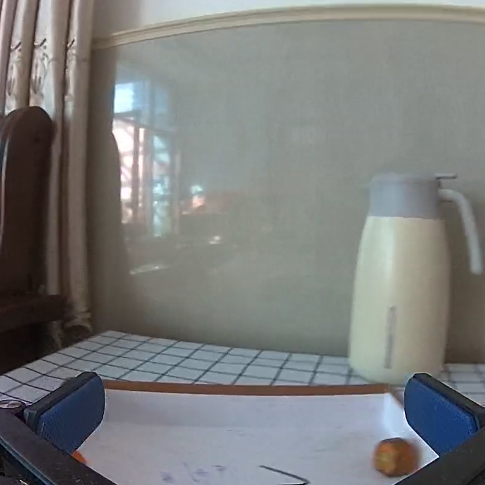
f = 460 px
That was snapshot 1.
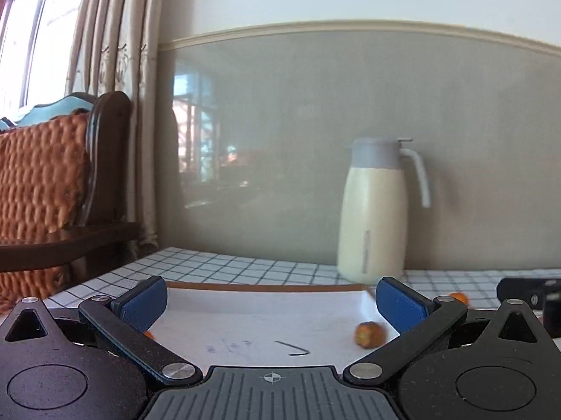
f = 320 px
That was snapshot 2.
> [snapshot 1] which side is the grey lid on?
Right
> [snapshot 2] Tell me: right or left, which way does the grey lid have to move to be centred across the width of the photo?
Left
